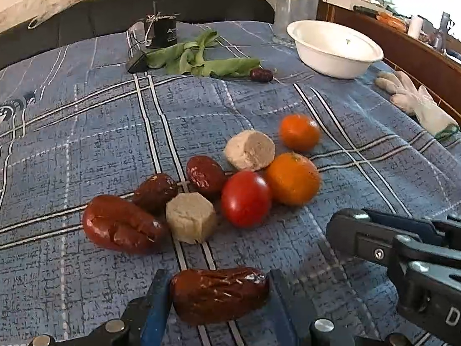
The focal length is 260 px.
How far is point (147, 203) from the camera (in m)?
0.142
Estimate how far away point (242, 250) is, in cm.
14.0
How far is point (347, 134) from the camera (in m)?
0.212
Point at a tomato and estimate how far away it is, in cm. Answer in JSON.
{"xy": [247, 196], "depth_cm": 13.7}
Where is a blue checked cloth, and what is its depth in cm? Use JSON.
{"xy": [61, 128], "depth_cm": 20.8}
